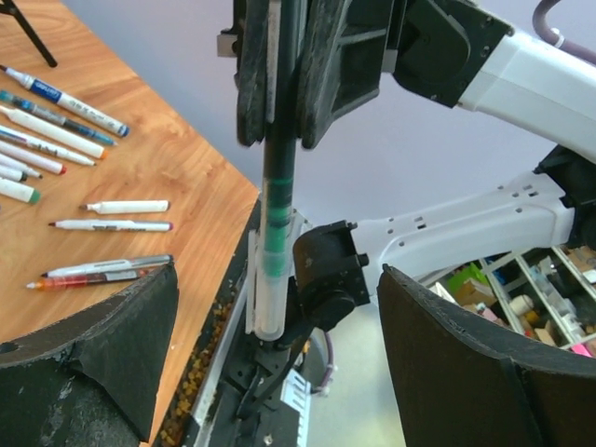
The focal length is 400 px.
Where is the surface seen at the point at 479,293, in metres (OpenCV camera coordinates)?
(1.868, 0.727, 4.209)

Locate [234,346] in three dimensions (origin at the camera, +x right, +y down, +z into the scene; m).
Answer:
(-0.065, 0.126, 0.408)

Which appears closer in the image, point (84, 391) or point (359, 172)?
point (84, 391)

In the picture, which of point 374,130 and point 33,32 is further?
point 374,130

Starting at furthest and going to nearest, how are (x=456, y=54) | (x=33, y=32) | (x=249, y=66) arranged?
(x=33, y=32) → (x=456, y=54) → (x=249, y=66)

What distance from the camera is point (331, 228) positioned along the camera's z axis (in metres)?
0.423

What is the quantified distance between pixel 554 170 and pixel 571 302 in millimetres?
4366

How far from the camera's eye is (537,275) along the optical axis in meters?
4.306

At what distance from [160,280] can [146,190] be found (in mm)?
364

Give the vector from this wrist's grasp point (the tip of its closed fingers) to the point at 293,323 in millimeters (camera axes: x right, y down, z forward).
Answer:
(2, 88, 279)

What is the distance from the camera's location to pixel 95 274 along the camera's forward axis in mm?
330

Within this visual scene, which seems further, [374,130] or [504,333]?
[374,130]

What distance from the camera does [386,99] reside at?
63.9 centimetres

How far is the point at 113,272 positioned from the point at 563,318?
4.491m

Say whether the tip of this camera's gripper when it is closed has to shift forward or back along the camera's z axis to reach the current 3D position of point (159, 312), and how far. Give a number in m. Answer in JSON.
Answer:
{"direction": "back", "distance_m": 0.029}

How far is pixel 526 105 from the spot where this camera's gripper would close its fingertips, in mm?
244

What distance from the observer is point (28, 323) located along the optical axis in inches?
10.78

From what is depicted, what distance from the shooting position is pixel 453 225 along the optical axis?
37.8cm

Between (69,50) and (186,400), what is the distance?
0.455m

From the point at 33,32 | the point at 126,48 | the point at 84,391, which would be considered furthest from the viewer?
the point at 126,48

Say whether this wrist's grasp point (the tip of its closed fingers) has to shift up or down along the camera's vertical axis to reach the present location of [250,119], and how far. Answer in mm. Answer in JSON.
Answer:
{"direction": "up", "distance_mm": 47}

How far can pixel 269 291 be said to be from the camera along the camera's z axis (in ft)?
0.470

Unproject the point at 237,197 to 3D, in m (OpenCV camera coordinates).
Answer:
(-0.092, -0.039, 0.611)

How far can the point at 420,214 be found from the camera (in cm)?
40.0

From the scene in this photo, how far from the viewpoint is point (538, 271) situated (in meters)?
4.349

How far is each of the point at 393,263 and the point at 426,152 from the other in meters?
0.351

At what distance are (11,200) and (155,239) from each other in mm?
137
